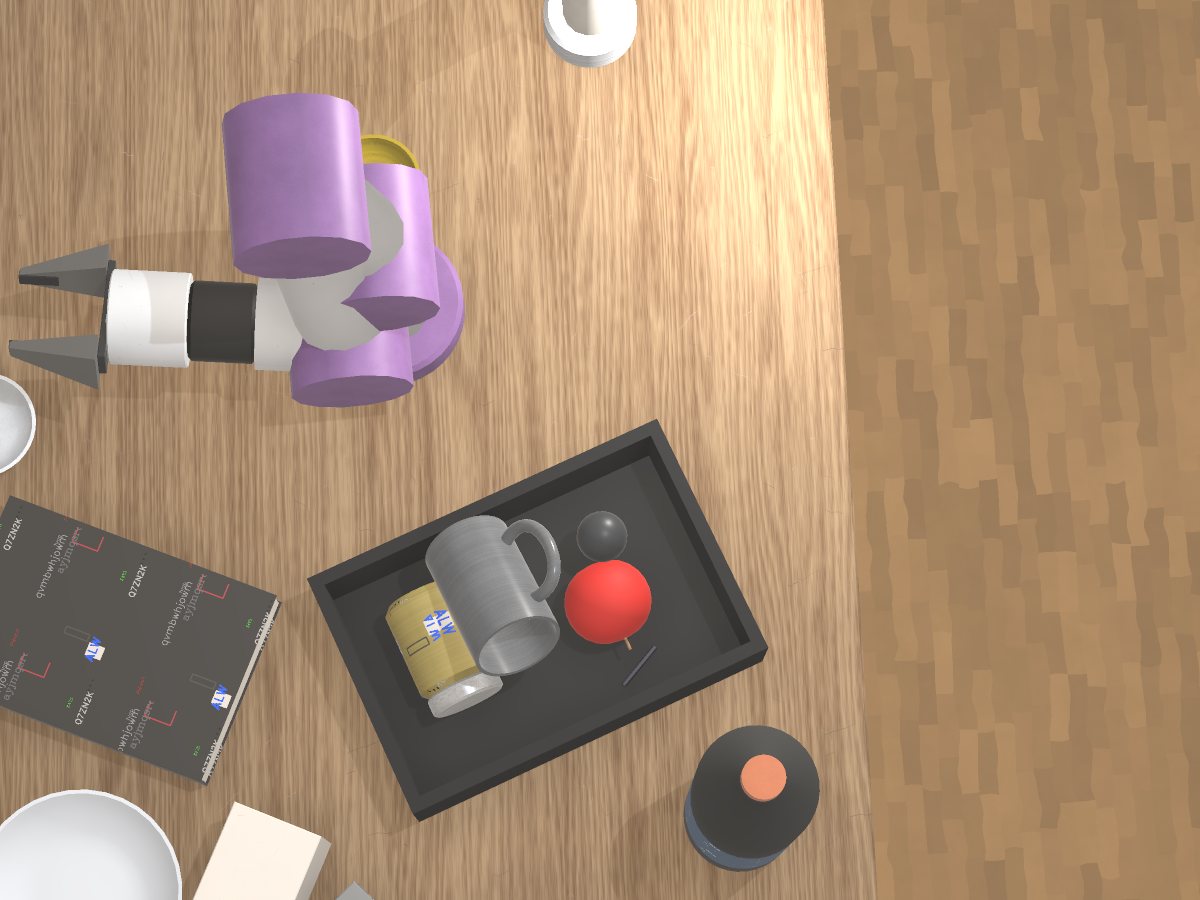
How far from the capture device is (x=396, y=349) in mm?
2011

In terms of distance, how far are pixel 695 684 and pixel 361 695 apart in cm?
25.8

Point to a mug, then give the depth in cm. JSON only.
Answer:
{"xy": [496, 592], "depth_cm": 194.9}

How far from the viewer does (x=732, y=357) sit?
83.88 inches

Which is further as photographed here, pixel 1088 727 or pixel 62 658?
pixel 1088 727

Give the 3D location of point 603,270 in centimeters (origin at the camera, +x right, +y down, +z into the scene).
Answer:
(0.3, -14.8, 214.7)

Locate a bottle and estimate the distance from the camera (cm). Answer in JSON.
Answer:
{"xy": [750, 798], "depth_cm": 176.0}

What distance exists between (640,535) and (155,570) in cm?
38.7

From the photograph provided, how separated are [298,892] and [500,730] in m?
0.21

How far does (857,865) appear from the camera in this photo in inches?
80.32

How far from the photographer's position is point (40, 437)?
83.28 inches

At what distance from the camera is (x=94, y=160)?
7.110ft

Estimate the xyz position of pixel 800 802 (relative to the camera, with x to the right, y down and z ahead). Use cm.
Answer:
(13.8, 24.3, 179.5)

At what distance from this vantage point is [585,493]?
210.2 centimetres

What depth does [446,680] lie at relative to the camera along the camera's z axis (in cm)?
200.7

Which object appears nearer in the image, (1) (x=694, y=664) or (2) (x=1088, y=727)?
(1) (x=694, y=664)

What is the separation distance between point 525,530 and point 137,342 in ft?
1.09

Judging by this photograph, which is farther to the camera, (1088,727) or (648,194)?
(1088,727)

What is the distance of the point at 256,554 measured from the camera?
6.871 ft
